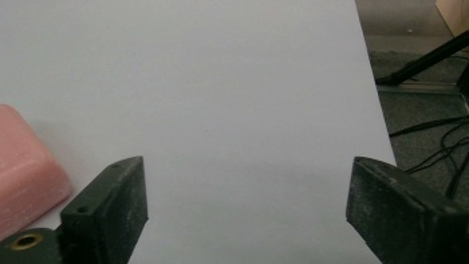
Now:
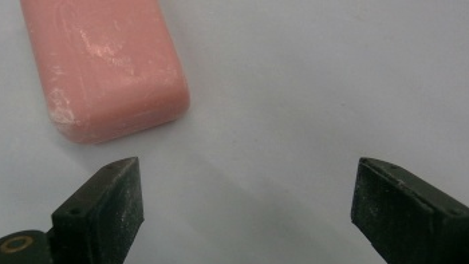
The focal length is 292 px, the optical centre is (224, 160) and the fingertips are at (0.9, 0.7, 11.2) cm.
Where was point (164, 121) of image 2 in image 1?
[50, 199]
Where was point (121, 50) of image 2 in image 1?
out of view
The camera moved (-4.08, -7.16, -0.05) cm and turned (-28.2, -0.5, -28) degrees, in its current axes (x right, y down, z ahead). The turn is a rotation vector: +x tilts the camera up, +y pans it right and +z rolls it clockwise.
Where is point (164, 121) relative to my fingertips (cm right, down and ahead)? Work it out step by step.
In image 1: (50, 199)
Lens distortion: small
With the camera's turn undone = (50, 199) rotated by (28.2, 0.5, 28) degrees = (70, -45)
Disparity in y = -45 - 121 = -166 px
Pixels from centre = -45 - 160 = -205 px
Depth = (focal length * move down - pixels from centre * move ahead) / disparity = (292 * (-7.16) - (-205) * (-0.05)) / (-166) = (-2090.72 - 10.25) / (-166) = -2100.97 / (-166) = 12.7 cm
Right of the camera = (x - centre x) * depth / focal length = (164 - 224) * 12.7 / 292 = -2.6 cm
Down from the camera = (y - centre y) * depth / focal length = (121 - 160) * 12.7 / 292 = -1.7 cm
From the fingertips = (right, down, depth) - fingertips = (-2.6, -1.7, 12.7) - (0.9, 0.7, 11.2) = (-3.5, -2.4, 1.5) cm
Between the fingers? no
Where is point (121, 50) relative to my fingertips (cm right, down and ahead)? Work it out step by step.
In image 1: out of view, so can't triangulate
Depth by eye: about 10.9 cm
Right of the camera = (x - centre x) * depth / focal length = (121 - 224) * 10.9 / 292 = -3.8 cm
Down from the camera = (y - centre y) * depth / focal length = (50 - 160) * 10.9 / 292 = -4.1 cm
From the fingertips = (right, down, depth) - fingertips = (-3.8, -4.1, 10.9) - (0.9, 0.7, 11.2) = (-4.7, -4.8, -0.3) cm
Between the fingers? no
